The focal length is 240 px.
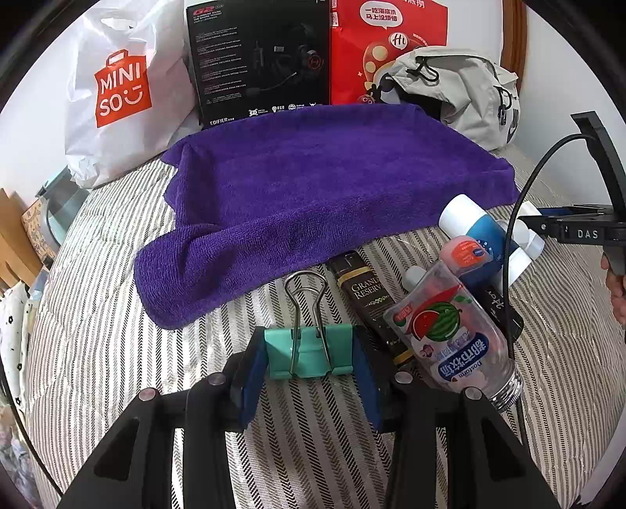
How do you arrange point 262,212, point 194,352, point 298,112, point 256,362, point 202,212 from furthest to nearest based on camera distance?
point 298,112
point 262,212
point 202,212
point 194,352
point 256,362

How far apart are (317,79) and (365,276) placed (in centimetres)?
34.6

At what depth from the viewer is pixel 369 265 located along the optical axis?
155 millimetres

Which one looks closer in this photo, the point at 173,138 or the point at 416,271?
the point at 416,271

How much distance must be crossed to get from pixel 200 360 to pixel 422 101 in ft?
1.542

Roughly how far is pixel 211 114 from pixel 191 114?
0.033 m

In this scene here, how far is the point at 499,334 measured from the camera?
0.079 meters

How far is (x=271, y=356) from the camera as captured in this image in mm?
110

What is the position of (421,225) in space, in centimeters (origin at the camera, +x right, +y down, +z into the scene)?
(8.6, -3.5, 16.7)

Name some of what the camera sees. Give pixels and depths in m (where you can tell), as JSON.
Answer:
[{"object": "green binder clip", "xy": [309, 351], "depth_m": 0.108}, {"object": "black headset box", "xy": [258, 63]}, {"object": "black cable", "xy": [506, 260]}, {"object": "watermelon-label bottle", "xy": [450, 333], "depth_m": 0.088}, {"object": "purple towel", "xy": [313, 196]}, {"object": "red box", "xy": [387, 51]}]

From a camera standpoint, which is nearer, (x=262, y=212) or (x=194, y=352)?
(x=194, y=352)

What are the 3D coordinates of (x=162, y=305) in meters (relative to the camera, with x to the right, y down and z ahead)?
(-0.082, 0.019, 0.116)

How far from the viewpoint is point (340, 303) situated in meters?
0.138

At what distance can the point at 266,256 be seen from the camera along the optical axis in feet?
0.448

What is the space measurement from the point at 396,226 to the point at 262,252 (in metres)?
0.094

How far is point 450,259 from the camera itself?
0.404 feet

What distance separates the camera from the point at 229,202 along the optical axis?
19.2 cm

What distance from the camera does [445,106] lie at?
0.898ft
